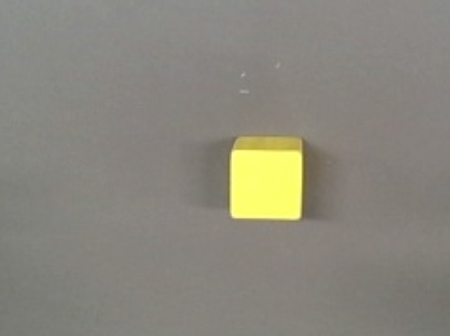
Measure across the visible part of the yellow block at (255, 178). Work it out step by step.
Actual size ≈ 5.1 cm
Endpoints: (228, 178), (304, 178)
Apparent size = 304 − 228 = 76 px
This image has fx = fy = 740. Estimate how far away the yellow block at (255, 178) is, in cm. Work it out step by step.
Depth = focal length × actual size / apparent size = 740 × 5.1 / 76 = 49.7 cm
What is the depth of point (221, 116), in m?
0.557
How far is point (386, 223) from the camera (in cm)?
55.8
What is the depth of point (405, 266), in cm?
56.2
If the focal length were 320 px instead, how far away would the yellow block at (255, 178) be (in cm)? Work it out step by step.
Depth = focal length × actual size / apparent size = 320 × 5.1 / 76 = 21.5 cm
